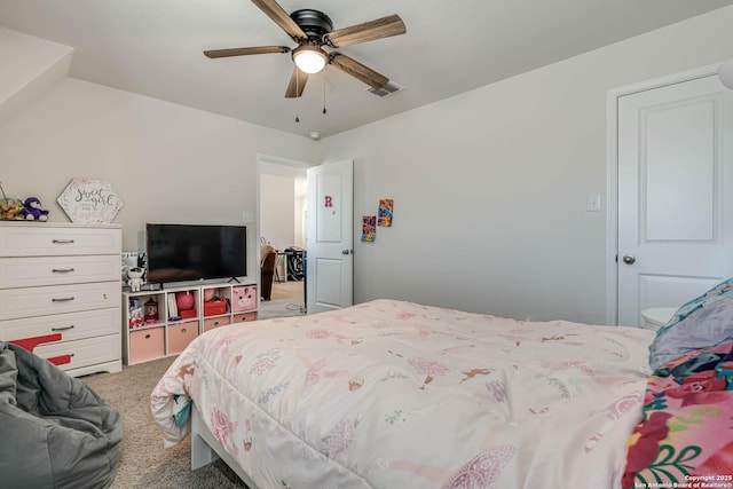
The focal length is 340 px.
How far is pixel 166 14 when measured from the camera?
2.07 metres

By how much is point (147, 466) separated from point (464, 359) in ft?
5.25

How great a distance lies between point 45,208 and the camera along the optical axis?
280 centimetres

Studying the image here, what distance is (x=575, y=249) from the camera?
2588mm

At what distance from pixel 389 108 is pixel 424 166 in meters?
0.72

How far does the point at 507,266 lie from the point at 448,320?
1.38m

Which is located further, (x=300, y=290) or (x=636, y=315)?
(x=300, y=290)

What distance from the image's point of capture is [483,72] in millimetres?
2818

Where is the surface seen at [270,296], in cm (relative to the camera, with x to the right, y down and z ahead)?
(-175, 94, 630)

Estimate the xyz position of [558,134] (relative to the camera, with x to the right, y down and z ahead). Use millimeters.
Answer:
(1478, -847, 2652)

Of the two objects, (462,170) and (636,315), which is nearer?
(636,315)

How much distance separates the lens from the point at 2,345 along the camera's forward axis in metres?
1.57

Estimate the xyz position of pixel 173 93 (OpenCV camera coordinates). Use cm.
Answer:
(-180, -141, 322)

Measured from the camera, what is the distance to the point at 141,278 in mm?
3127

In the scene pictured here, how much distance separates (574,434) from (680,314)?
771 millimetres

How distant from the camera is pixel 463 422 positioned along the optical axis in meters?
0.73

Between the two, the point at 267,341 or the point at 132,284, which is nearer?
the point at 267,341

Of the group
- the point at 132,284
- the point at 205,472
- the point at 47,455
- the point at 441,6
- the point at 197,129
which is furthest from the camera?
the point at 197,129

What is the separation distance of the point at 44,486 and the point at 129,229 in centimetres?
246

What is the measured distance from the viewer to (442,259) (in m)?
3.38

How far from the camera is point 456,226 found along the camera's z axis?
129 inches

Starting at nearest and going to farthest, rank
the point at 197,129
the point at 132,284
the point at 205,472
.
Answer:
1. the point at 205,472
2. the point at 132,284
3. the point at 197,129

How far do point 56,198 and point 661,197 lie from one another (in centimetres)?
454
